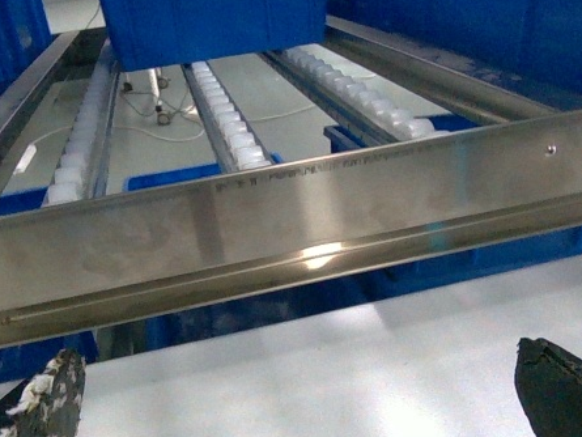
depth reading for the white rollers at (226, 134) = 49.4 centimeters.
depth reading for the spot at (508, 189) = 39.7 centimeters.
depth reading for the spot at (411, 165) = 36.2 centimeters.
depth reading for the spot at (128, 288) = 35.3 centimeters.
